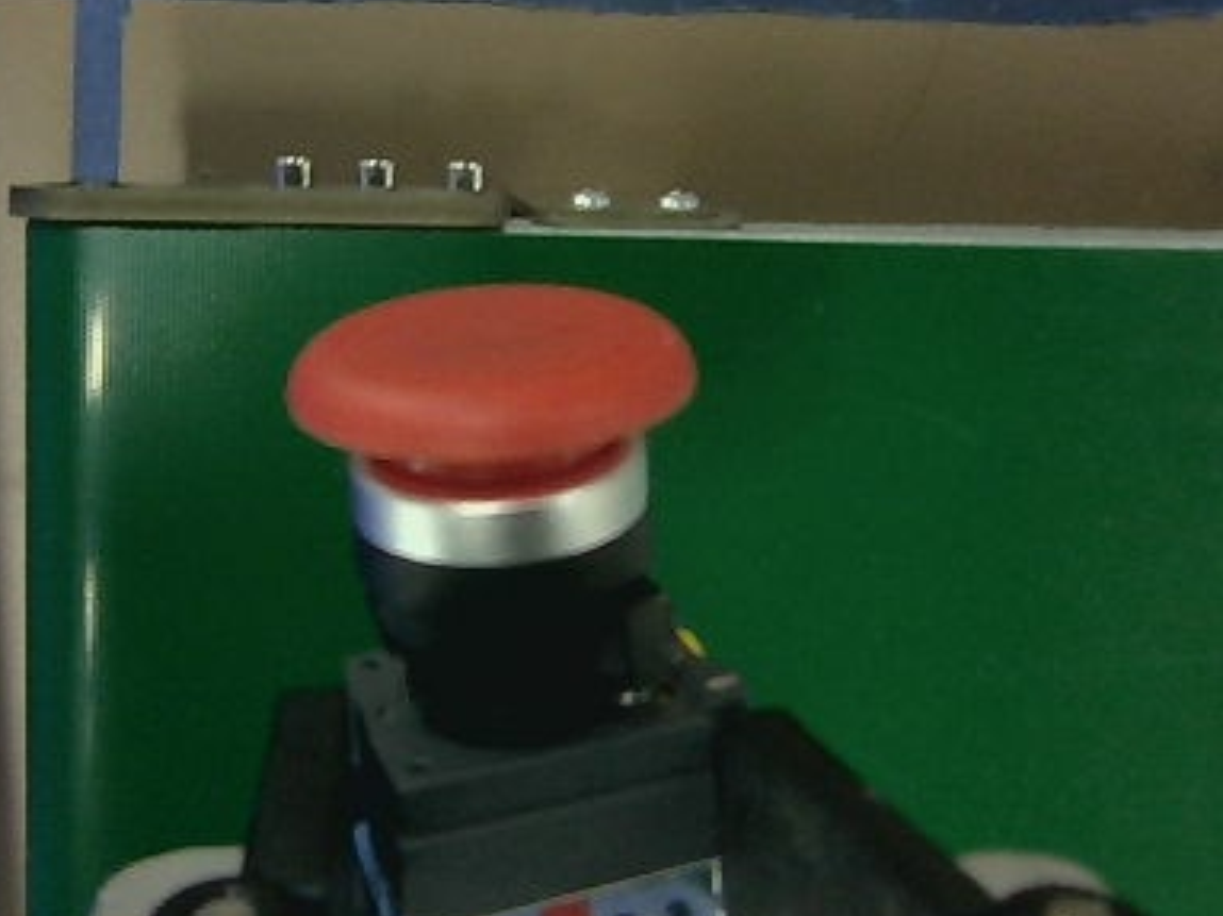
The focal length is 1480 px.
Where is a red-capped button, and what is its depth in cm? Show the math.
Location: (483, 378)
Endpoints: (288, 397), (691, 360)
Size in pixels = √((691 - 288)² + (397 - 360)²) = 405 px
Real size ≈ 4.1 cm
Distance = focal length × real size / size in pixels = 1480 × 4.1 / 405 = 15.0 cm
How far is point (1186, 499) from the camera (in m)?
0.240
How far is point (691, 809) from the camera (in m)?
0.129
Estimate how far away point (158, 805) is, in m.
0.248
